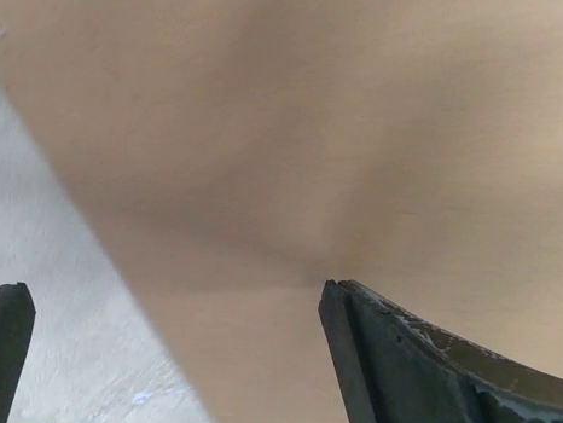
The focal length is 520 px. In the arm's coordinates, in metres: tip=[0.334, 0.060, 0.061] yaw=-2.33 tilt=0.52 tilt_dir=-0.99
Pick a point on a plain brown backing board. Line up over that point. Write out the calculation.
Plain brown backing board: at (378, 99)
Spot straight below the gripper: (168, 231)
Gap right in the picture ~ 0.078 m
Gap up in the picture ~ 0.048 m
Picture right, in the arm's axes = (cos(yaw), sin(yaw)) = (cos(-2.33), sin(-2.33)) = (-0.688, -0.725)
Picture up, in the arm's axes = (-sin(yaw), cos(yaw)) = (0.725, -0.688)
Move = gap right * picture right + gap up * picture up = 0.078 * (-0.688, -0.725) + 0.048 * (0.725, -0.688) = (-0.019, -0.090) m
Target = tip + move = (0.334, 0.060) + (-0.019, -0.090) = (0.315, -0.030) m
Distance to move = sqrt((-0.019)**2 + (-0.090)**2) = 0.092 m
Lined up to begin with (within 0.02 m)? 0.092 >= 0.02, so no
